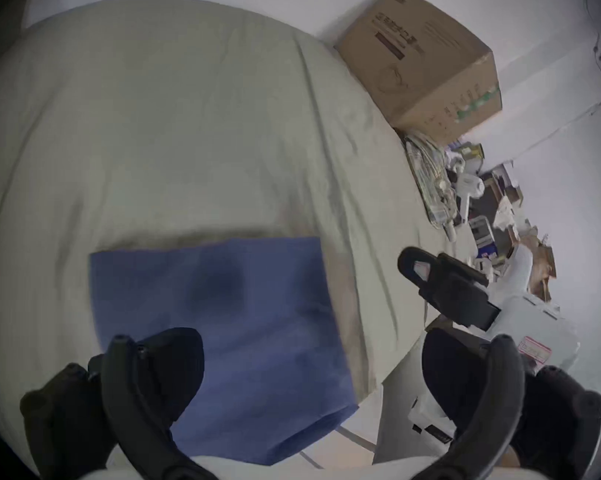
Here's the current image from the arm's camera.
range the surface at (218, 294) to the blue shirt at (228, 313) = 0.019 meters
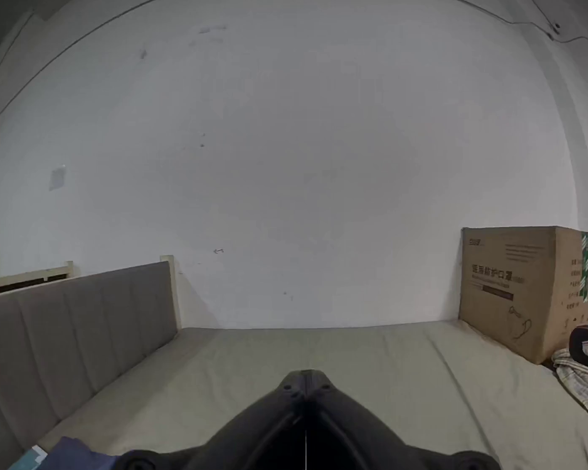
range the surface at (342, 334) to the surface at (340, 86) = 1.230 meters
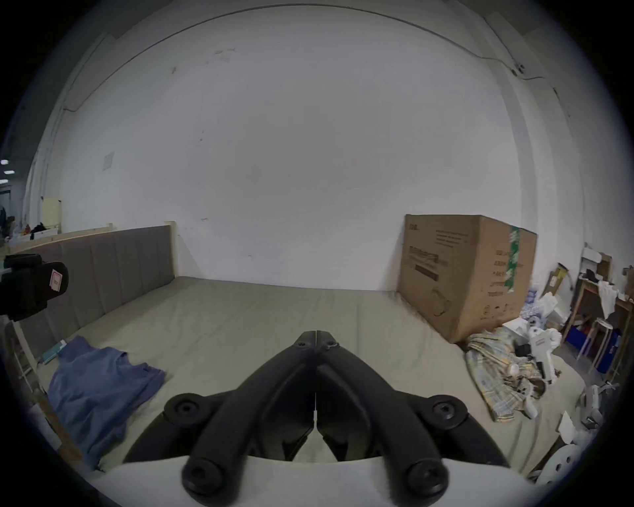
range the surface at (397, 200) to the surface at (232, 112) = 1.197 meters
